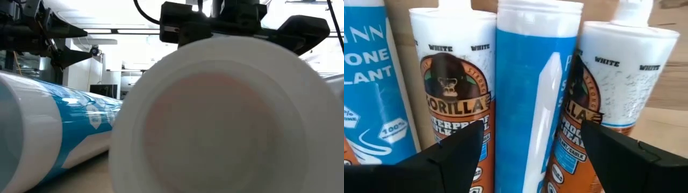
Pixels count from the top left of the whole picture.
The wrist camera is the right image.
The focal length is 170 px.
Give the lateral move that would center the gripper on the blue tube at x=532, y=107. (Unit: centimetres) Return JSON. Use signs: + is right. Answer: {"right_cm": -0.2}
